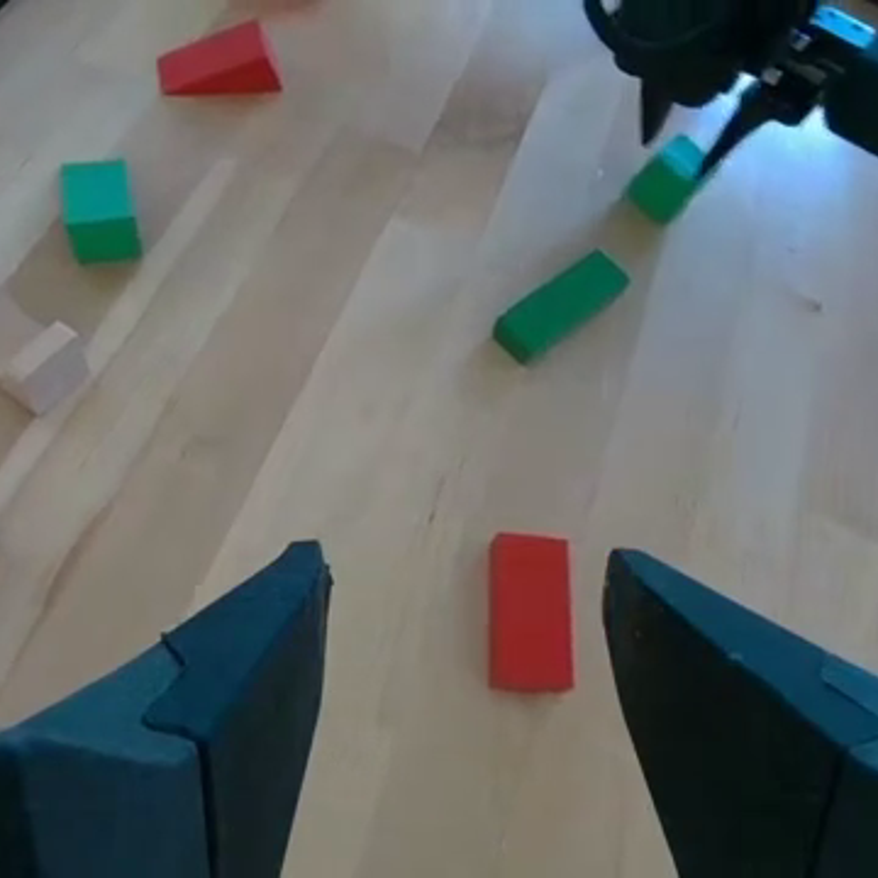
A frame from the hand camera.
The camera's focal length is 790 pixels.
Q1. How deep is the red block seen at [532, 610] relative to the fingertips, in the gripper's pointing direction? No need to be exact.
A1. 0.18 m

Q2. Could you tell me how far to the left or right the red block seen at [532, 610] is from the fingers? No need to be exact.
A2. 0.04 m right

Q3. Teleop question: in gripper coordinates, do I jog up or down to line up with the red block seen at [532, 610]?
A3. down

